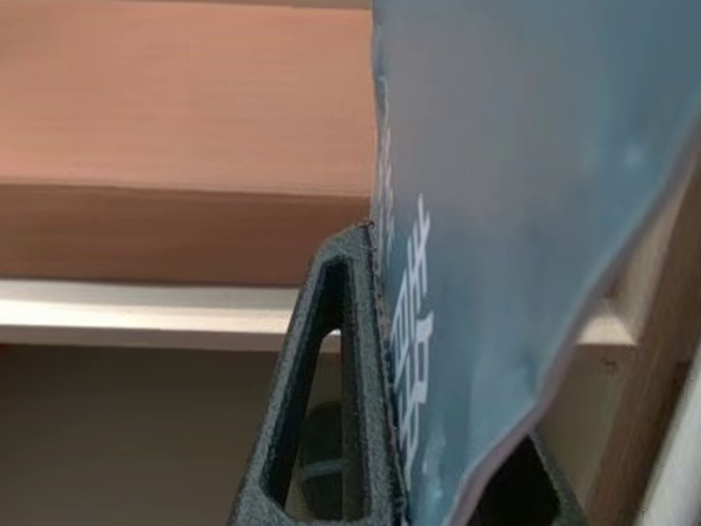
If I'm looking through this camera, how far away is the point at 616,319? (Unit: metres) -> 0.669 metres
the depth at the point at 212,39? (Unit: metres) -> 0.874 metres
Find the depth of the point at 274,102. (Unit: metres) -> 0.755 metres
Please tell me the depth of the point at 698,196 as seen from the camera. (Unit: metres) -> 0.587 metres
Let me know the depth of the point at 279,80. (Unit: metres) -> 0.796 metres
